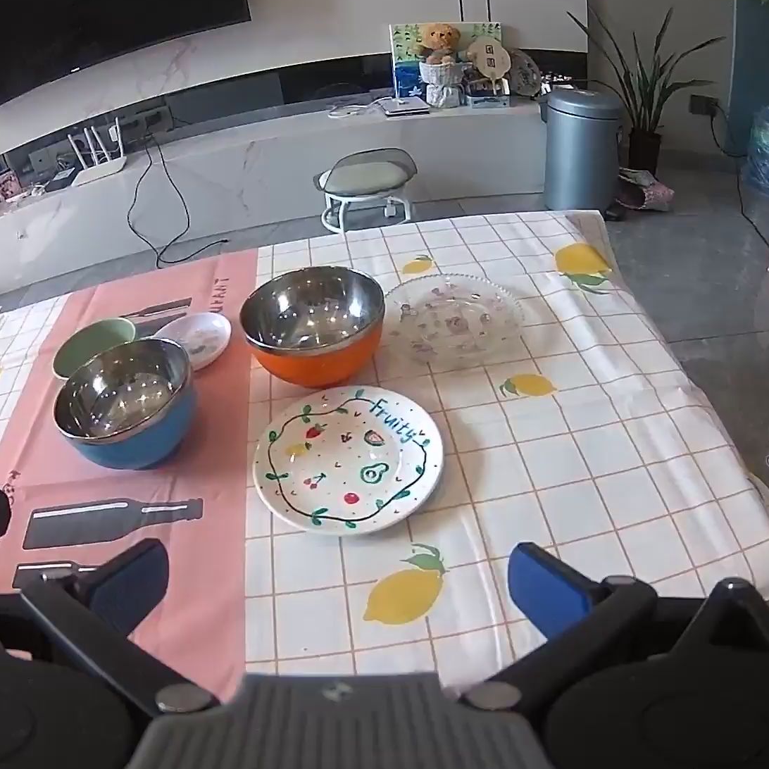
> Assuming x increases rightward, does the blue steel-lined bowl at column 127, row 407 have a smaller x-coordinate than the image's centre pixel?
Yes
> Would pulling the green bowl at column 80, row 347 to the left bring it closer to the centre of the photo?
No
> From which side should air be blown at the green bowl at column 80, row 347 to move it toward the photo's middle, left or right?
Left
